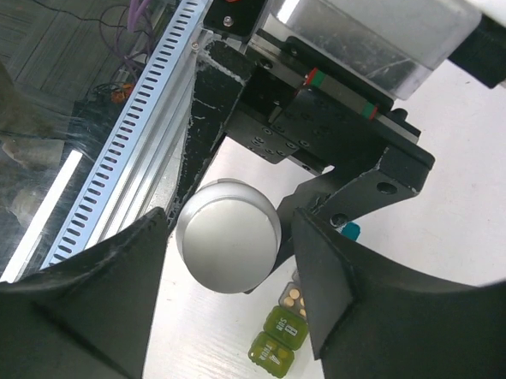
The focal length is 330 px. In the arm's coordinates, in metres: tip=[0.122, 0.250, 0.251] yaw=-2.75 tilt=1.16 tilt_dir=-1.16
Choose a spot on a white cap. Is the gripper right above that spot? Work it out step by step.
White cap: at (229, 231)
Where the gripper would land: (230, 215)
Gap right in the picture ~ 0.001 m
Gap up in the picture ~ -0.008 m
Picture right, in the arm's axes = (cos(yaw), sin(yaw)) = (cos(-2.75), sin(-2.75)) = (-0.924, -0.382)
Picture up, in the arm's axes = (-sin(yaw), cos(yaw)) = (0.382, -0.924)
Move = gap right * picture right + gap up * picture up = 0.001 * (-0.924, -0.382) + (-0.008) * (0.382, -0.924) = (-0.004, 0.007) m
Target = tip + move = (0.122, 0.250) + (-0.004, 0.007) = (0.118, 0.257) m
Distance to move = sqrt((-0.004)**2 + 0.007**2) = 0.008 m
Lined up (within 0.02 m)? 0.008 < 0.02, so yes
